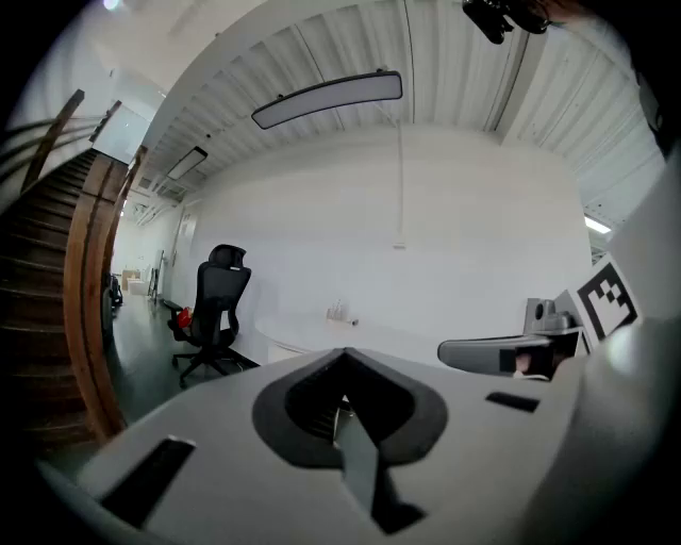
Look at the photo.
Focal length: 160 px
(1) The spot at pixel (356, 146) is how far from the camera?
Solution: 1.30 meters
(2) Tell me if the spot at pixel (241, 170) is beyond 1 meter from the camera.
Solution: yes
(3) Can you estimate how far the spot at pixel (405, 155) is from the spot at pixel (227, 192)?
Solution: 2.29 meters
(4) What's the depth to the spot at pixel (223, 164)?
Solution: 1.95 meters
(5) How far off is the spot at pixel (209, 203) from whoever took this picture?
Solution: 2.00 meters
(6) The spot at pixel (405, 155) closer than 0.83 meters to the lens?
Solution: no
